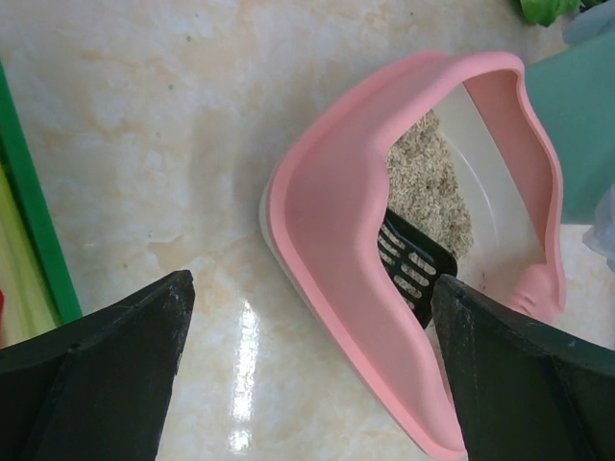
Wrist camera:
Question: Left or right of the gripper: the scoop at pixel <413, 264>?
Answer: right

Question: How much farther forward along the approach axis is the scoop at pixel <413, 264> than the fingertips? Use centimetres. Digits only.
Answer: 18.6

